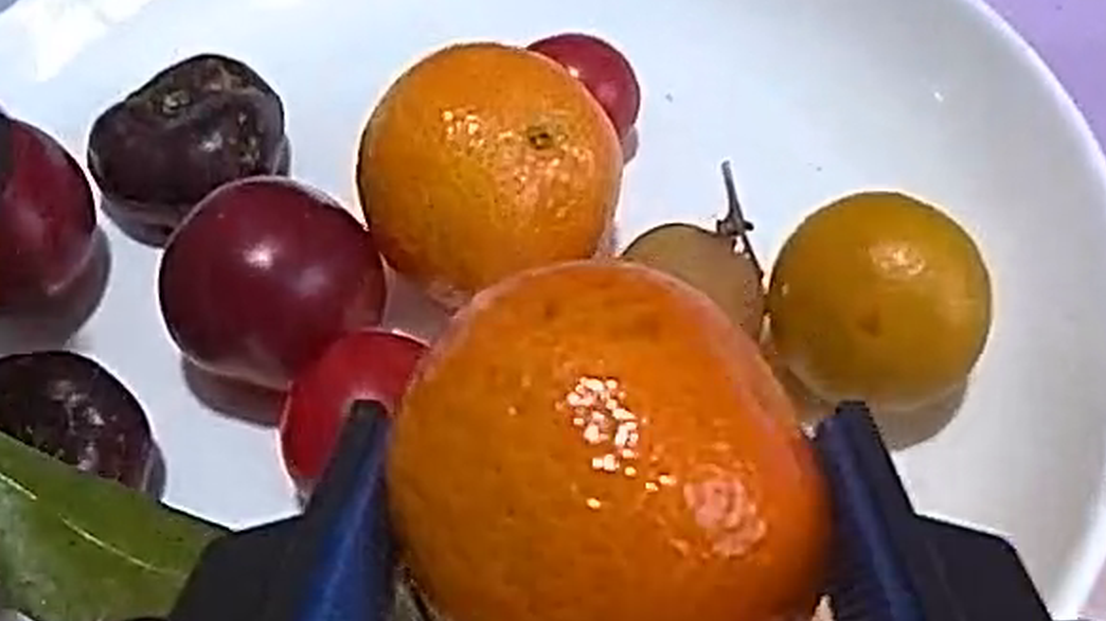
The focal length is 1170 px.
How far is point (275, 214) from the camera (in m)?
0.193
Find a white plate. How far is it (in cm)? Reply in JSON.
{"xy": [796, 50], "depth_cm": 26.0}
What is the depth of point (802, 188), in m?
0.241
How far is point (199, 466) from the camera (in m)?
0.198
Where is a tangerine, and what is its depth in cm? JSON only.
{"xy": [606, 485], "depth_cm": 9.5}
